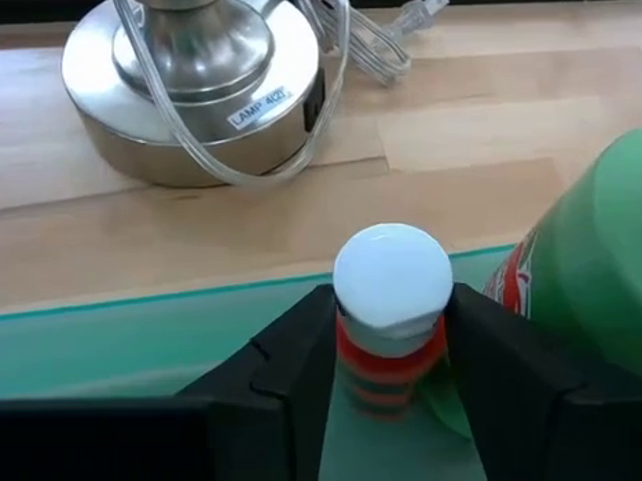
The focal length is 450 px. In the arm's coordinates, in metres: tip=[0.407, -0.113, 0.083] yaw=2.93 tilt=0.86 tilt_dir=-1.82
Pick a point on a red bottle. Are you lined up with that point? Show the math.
Red bottle: at (392, 347)
Where the gripper would land if lowered straight down: (400, 305)
Gap right in the picture ≈ -0.003 m
Gap up in the picture ≈ -0.011 m
Picture right, in the arm's axes = (cos(yaw), sin(yaw)) = (cos(2.93), sin(2.93)) = (-0.978, 0.210)
Picture up, in the arm's axes = (-sin(yaw), cos(yaw)) = (-0.210, -0.978)
Move = gap right · picture right + gap up · picture up = -0.003 · (-0.978, 0.210) + (-0.011) · (-0.210, -0.978) = (0.005, 0.010) m
New position = tip + move = (0.407, -0.113) + (0.005, 0.010) = (0.412, -0.103) m
Distance to move = √(0.005² + 0.010²) = 0.011 m
Lined up (within 0.02 m)? 0.011 < 0.02, so yes
